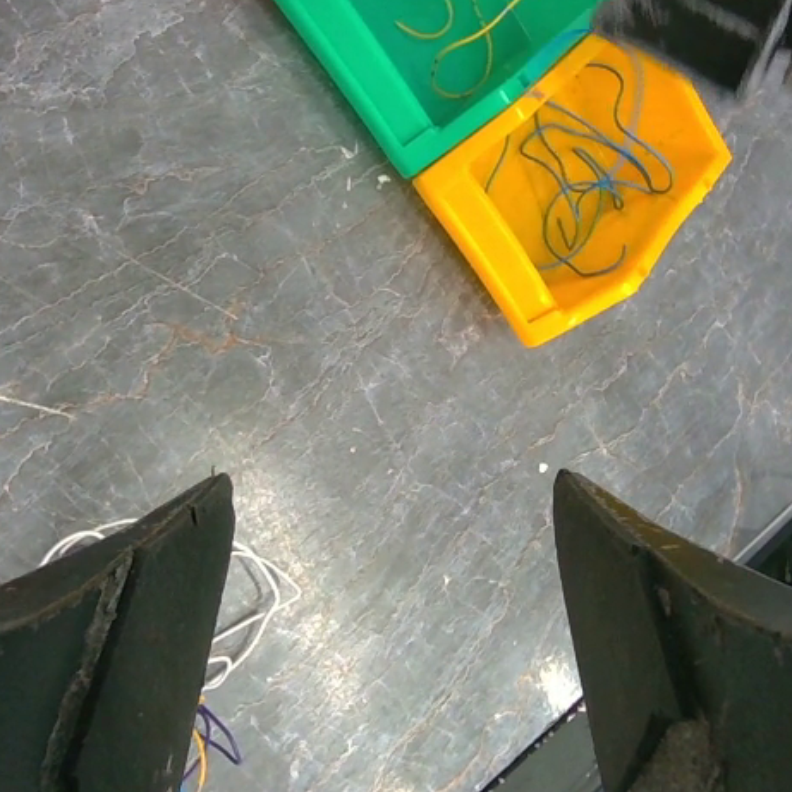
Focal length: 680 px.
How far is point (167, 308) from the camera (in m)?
0.32
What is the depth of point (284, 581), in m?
0.34
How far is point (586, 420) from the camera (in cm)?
45.5
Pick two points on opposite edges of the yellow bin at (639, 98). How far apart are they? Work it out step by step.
Real span ≈ 12.0 cm
Opposite edges: (516, 102), (651, 267)
Span in pixels = √((651 − 516)² + (267 − 102)²) = 213 px
